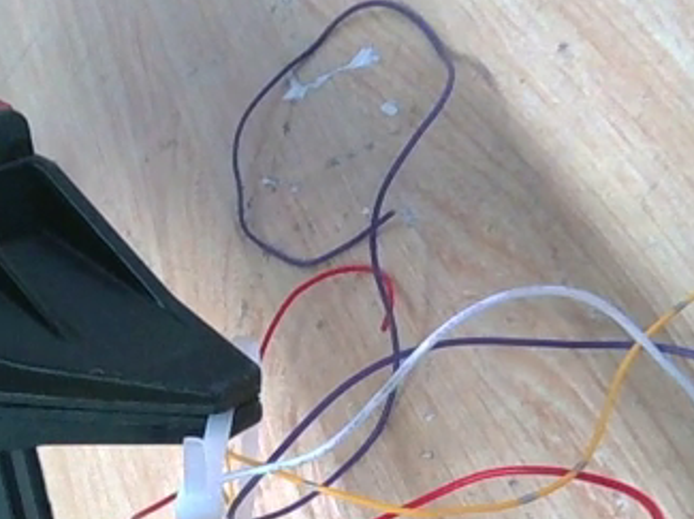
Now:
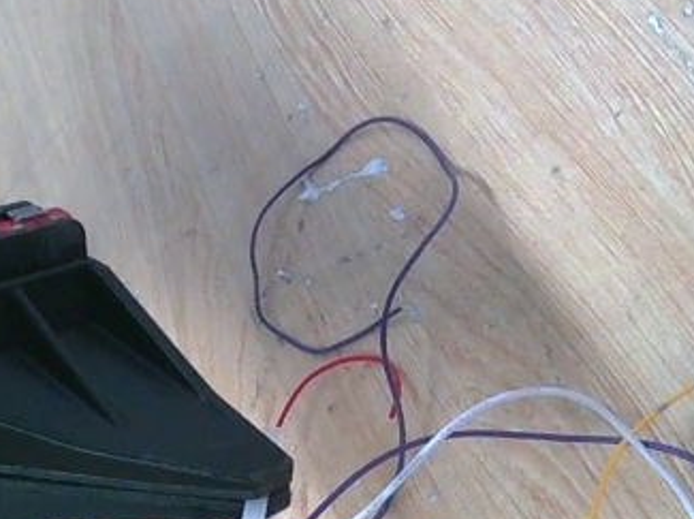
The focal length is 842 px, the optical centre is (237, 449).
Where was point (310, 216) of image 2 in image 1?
[296, 117]
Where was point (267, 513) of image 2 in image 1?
[234, 429]
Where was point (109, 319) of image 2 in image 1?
[59, 222]
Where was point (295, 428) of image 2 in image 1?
[283, 348]
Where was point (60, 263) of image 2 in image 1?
[2, 162]
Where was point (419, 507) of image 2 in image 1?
[415, 428]
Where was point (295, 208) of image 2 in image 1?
[280, 109]
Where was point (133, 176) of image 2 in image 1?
[110, 85]
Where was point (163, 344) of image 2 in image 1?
[117, 248]
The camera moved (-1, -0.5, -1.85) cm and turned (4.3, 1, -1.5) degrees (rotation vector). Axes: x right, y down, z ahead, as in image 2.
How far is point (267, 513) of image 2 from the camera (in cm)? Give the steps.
Same point in image 1: (234, 429)
Lens distortion: small
Corrected for the turn = (234, 429) rotated by (-4.3, -1, 1.5) degrees = (219, 492)
Shift in x = 219 − 267 = -48 px
Pixels from centre = 219 − 237 = -18 px
Depth = (focal length × move right − pixels from centre × move ahead) / shift = (842 × (-1) − (-18) × (-1.85)) / (-48) = (-842 − 33.3) / (-48) = -875.3 / (-48) = 18.2 cm
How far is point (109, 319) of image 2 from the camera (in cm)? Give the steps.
Same point in image 1: (59, 222)
Lens distortion: small
Corrected for the turn = (59, 222) rotated by (-4.3, -1, 1.5) degrees = (52, 283)
Shift in x = 52 − 109 = -57 px
Pixels from centre = 52 − 237 = -185 px
Depth = (focal length × move right − pixels from centre × move ahead) / shift = (842 × (-1) − (-185) × (-1.85)) / (-57) = (-842 − 342.25) / (-57) = -1184.25 / (-57) = 20.8 cm
